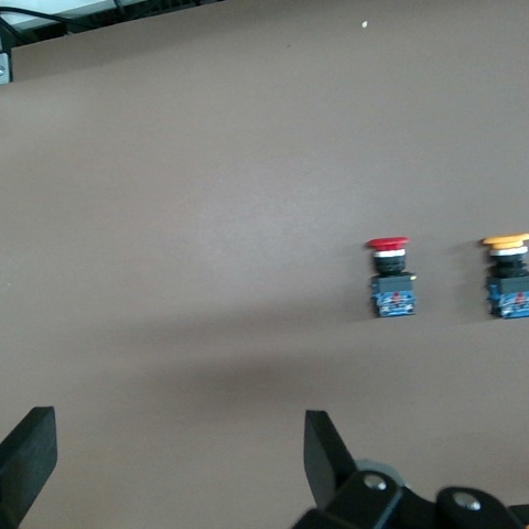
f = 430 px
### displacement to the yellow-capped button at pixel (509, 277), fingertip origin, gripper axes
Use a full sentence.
Expressed in the hand's own frame, the displacement to the yellow-capped button at pixel (509, 277) is 30.1 centimetres right, 2.1 centimetres up and 24.6 centimetres forward.

